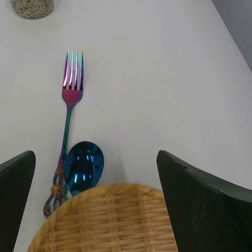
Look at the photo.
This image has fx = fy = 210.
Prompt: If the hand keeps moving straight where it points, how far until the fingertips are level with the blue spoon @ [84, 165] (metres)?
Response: Around 0.020 metres to go.

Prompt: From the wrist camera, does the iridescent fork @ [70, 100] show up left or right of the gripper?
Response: My answer: left.

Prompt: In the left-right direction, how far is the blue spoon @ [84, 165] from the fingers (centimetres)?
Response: Approximately 1.2 centimetres to the left.

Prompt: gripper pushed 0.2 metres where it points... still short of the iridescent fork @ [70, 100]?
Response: No

